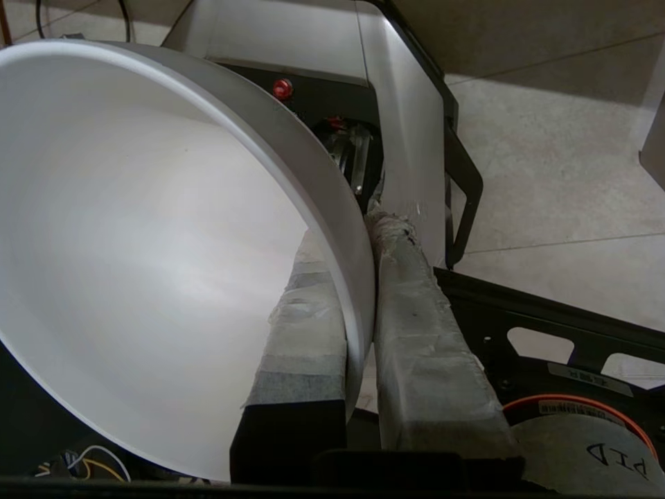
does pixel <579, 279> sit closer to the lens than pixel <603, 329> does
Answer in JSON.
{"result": false}
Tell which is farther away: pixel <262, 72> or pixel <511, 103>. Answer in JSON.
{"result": "pixel <511, 103>"}
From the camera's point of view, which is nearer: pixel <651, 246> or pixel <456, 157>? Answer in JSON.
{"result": "pixel <456, 157>"}
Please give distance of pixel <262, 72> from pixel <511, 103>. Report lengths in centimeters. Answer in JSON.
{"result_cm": 42.7}
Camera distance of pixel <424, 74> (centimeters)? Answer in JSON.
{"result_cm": 56.6}
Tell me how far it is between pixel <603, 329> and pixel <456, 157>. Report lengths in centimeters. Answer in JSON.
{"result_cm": 40.7}
